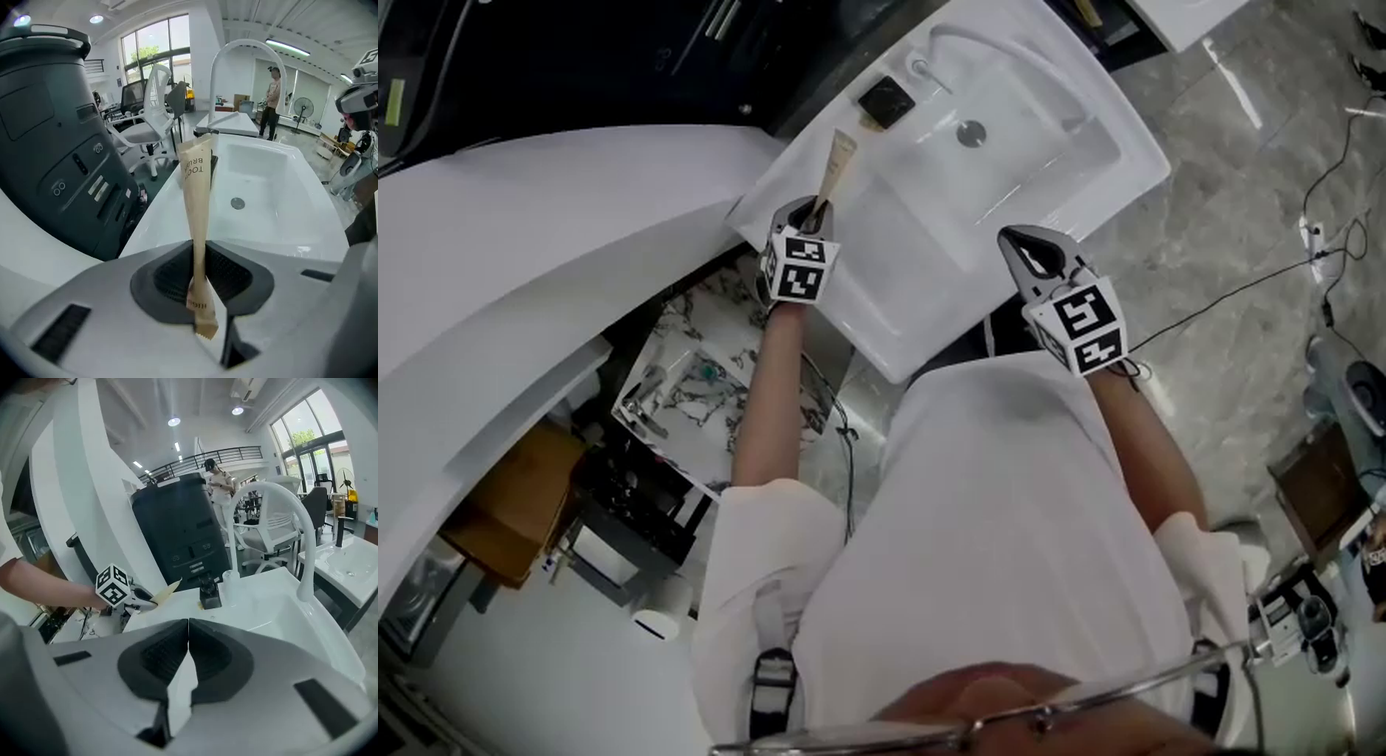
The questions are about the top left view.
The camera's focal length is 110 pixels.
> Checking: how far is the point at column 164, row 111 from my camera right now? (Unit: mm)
952 mm.
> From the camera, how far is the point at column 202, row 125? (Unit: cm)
66 cm.
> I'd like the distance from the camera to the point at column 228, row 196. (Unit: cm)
44 cm.
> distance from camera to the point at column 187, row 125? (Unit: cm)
289 cm.
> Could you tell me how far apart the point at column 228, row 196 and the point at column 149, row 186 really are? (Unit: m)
0.74 m.
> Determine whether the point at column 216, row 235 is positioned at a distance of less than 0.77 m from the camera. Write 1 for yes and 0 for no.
1
